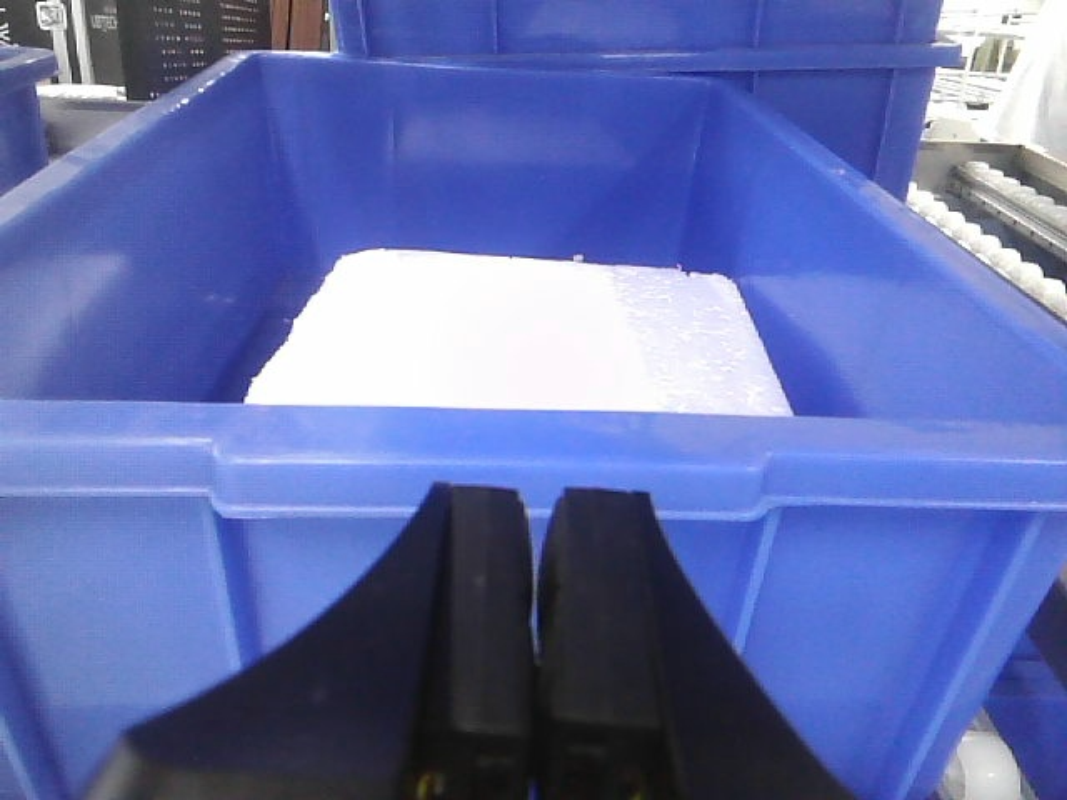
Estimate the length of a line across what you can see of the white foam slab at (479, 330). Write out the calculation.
Actual size ≈ 24.6 cm
Edges: (292, 326), (759, 337)
Size in pixels = √((759 - 292)² + (337 - 326)²) = 467 px
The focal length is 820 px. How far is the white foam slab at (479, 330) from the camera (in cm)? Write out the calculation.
Depth = focal length × actual size / size in pixels = 820 × 24.6 / 467 = 43.2 cm
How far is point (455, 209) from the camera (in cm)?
63.7
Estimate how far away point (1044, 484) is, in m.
0.196
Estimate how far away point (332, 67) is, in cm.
59.8
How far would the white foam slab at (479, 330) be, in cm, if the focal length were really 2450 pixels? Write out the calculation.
Depth = focal length × actual size / size in pixels = 2450 × 24.6 / 467 = 129.1 cm
